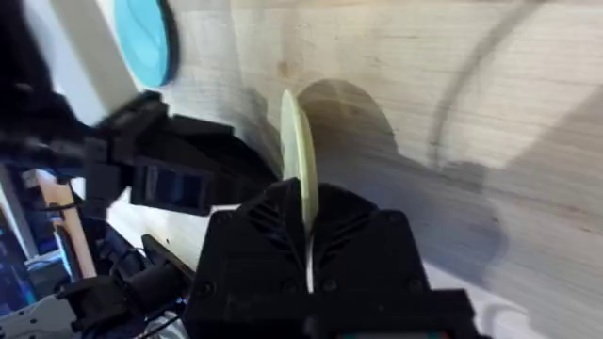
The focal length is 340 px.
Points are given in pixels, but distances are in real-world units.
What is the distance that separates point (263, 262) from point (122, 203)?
58.6cm

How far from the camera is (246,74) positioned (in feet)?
0.908

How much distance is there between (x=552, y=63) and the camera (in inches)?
5.58

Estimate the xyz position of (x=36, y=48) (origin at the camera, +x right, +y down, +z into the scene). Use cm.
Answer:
(-15.9, -6.8, 20.3)

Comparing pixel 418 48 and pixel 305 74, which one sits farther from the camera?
pixel 305 74

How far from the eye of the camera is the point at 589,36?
13.2 centimetres

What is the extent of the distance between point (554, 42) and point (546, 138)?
40 millimetres

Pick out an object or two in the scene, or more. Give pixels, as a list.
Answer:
- plate (300, 164)

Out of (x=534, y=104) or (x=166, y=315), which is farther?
(x=166, y=315)

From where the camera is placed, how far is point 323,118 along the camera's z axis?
0.235m

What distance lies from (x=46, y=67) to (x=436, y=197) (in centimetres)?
24.4

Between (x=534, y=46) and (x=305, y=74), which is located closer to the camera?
(x=534, y=46)

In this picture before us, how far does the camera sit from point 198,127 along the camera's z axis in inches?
10.86

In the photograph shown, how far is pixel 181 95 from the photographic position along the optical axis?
1.172ft

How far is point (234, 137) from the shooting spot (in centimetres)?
29.5

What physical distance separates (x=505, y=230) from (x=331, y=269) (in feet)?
0.349

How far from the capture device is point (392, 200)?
0.712 ft

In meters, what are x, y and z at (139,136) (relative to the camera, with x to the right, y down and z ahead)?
(-0.105, -0.018, 0.219)
